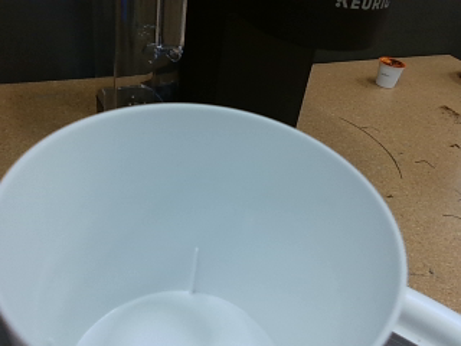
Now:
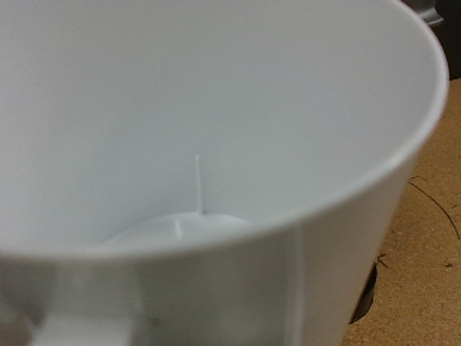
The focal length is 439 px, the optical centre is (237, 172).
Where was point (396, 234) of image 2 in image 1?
hidden
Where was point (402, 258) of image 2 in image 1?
hidden
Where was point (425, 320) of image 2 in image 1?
hidden
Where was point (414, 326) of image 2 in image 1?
hidden
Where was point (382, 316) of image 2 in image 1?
hidden
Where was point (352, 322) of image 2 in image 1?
hidden
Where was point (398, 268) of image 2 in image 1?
hidden
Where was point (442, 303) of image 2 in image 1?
hidden
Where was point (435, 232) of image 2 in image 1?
[381, 170]
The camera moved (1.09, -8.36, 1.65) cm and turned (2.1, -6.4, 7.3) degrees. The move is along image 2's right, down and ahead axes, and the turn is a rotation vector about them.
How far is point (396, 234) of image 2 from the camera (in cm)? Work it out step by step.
In image 1: hidden, so can't triangulate
Depth ≈ 54.3 cm
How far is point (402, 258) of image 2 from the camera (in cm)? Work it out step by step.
In image 1: hidden, so can't triangulate
Depth ≈ 51.0 cm
